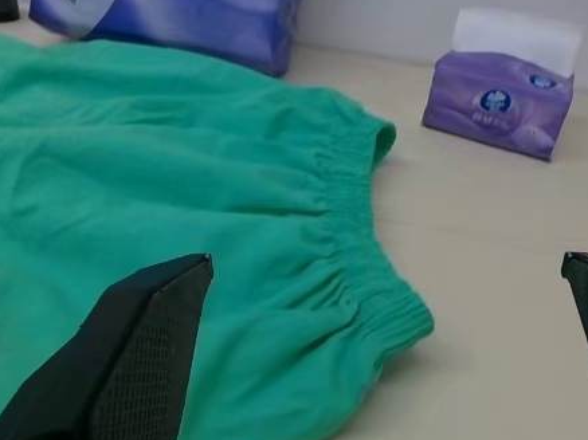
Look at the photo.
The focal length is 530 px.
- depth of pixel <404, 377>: 208 mm.
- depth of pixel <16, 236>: 263 mm.
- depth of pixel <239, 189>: 311 mm.
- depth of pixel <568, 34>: 491 mm.
